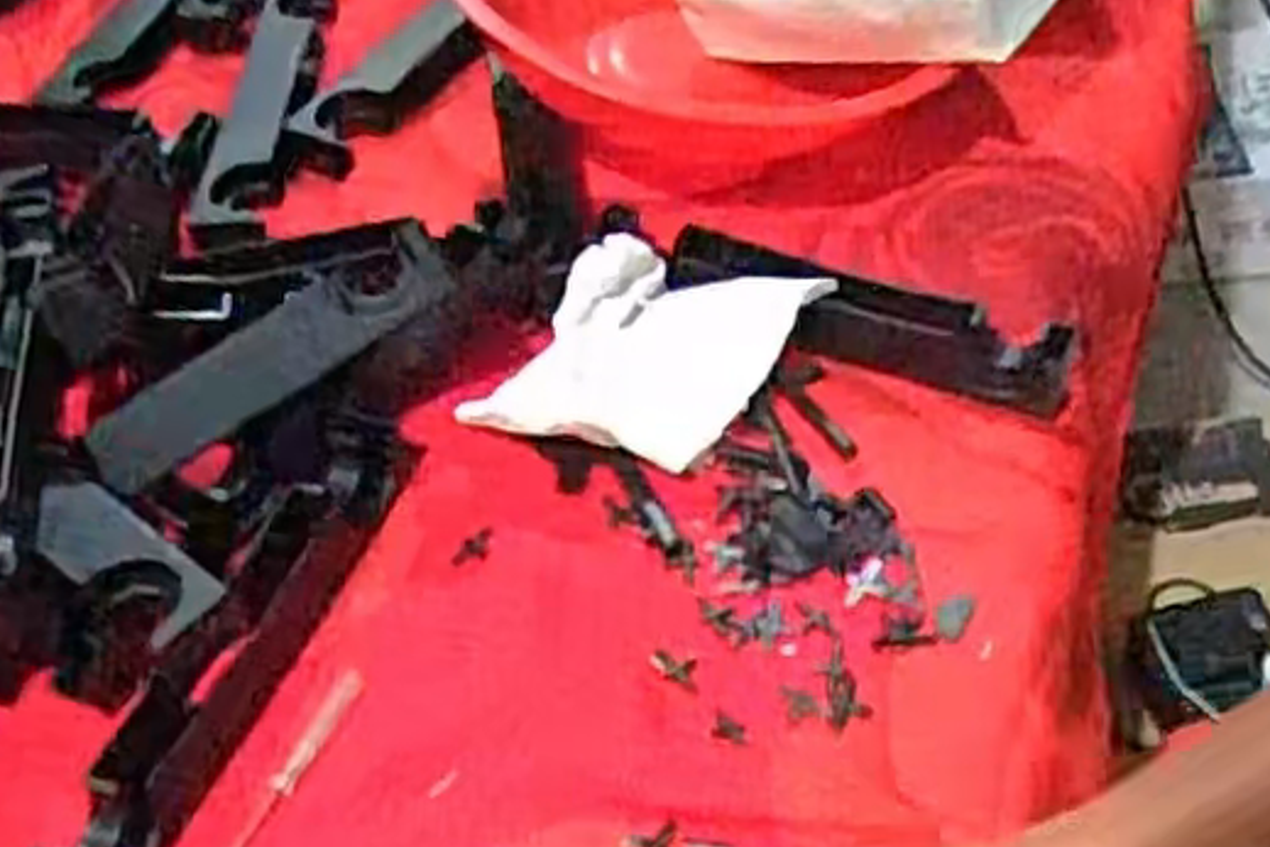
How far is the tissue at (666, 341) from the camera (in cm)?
58.6
